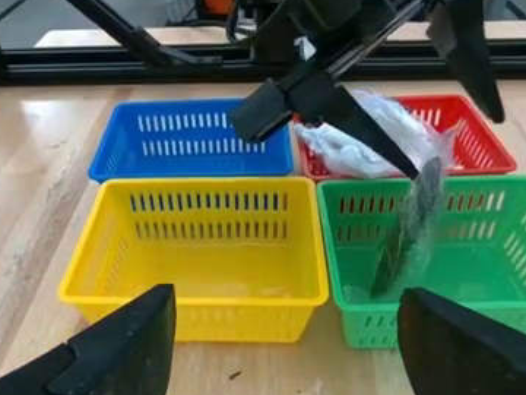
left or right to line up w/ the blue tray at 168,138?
left

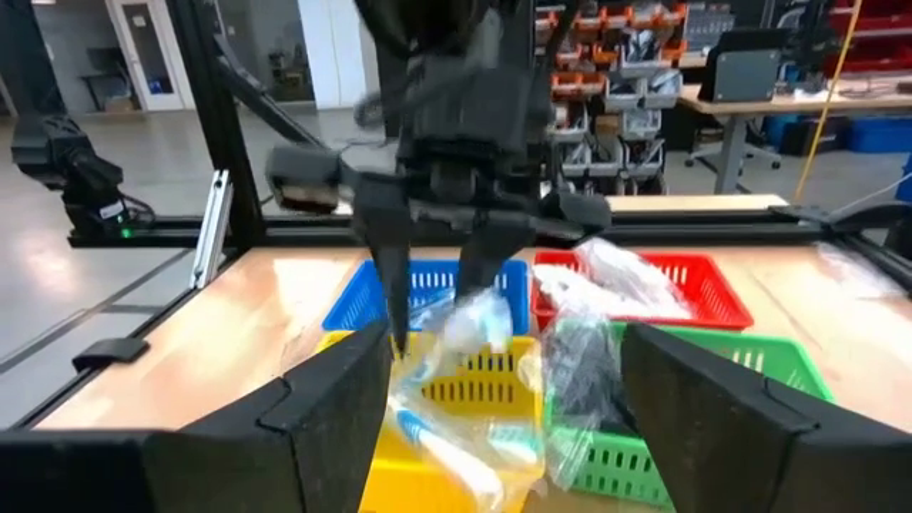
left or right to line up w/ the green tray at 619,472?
right

